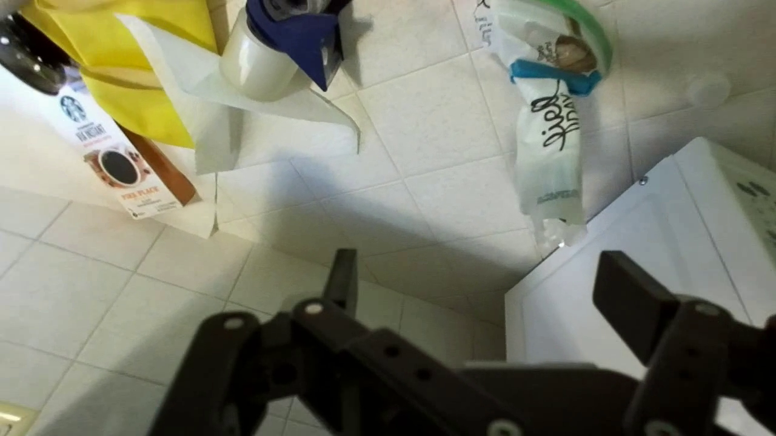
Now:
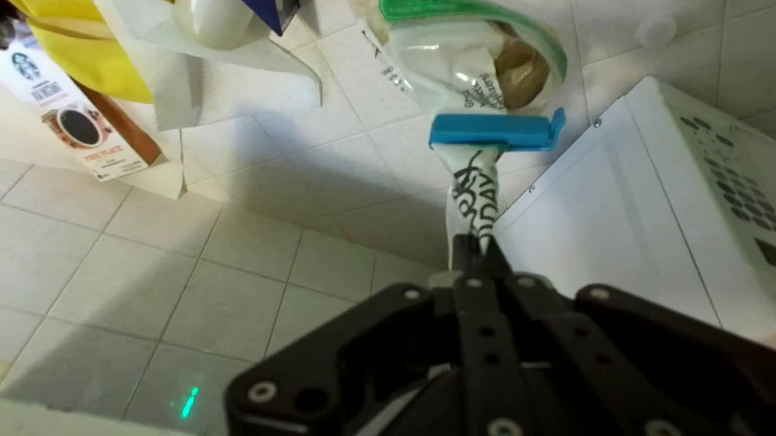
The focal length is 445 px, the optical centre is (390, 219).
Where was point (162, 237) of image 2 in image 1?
[192, 277]
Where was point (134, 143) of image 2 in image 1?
[171, 184]
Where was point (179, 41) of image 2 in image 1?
[224, 94]
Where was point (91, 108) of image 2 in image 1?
[132, 150]
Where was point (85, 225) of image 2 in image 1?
[117, 264]
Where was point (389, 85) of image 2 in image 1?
[427, 135]
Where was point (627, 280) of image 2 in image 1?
hidden
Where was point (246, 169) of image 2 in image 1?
[278, 211]
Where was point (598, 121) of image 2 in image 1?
[643, 178]
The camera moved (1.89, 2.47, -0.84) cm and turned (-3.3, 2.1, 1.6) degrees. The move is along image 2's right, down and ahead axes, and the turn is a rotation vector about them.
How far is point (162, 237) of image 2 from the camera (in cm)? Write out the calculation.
Same point in image 1: (192, 277)
Lens distortion: small
Corrected for the turn = (192, 277) rotated by (3.3, -2.1, -1.6) degrees = (175, 258)
Shift in y = 258 − 237 = 21 px
Pixels from centre = 258 − 219 = 39 px
Depth = (focal length × move down − pixels from centre × move ahead) ÷ shift = (445 × 2.47 − 39 × (-0.84)) ÷ 21 = (1099.15 − (-32.76)) ÷ 21 = 1131.91 ÷ 21 = 53.9 cm
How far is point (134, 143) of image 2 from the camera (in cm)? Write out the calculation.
Same point in image 1: (171, 184)
Lens distortion: small
Corrected for the turn = (171, 184) rotated by (3.3, -2.1, -1.6) degrees = (148, 164)
Shift in y = 164 − 143 = 21 px
Pixels from centre = 164 − 219 = -55 px
Depth = (focal length × move down − pixels from centre × move ahead) ÷ shift = (445 × 2.47 − (-55) × (-0.84)) ÷ 21 = (1099.15 − 46.2) ÷ 21 = 1052.95 ÷ 21 = 50.1 cm
